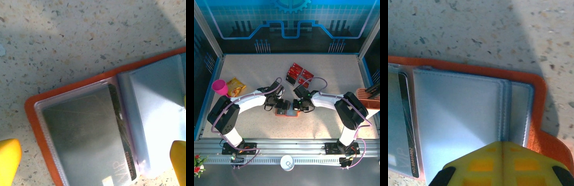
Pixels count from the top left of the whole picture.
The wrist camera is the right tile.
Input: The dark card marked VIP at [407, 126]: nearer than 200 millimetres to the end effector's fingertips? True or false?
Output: True.
